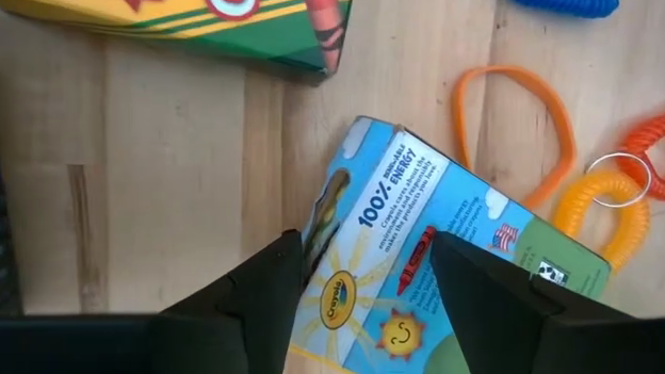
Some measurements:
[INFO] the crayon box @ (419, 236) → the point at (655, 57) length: 14 cm
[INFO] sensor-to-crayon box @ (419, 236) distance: 10 cm
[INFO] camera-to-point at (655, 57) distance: 15 cm
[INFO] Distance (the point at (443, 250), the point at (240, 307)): 6 cm
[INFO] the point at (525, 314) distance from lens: 6 cm
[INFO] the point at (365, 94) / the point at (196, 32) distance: 6 cm
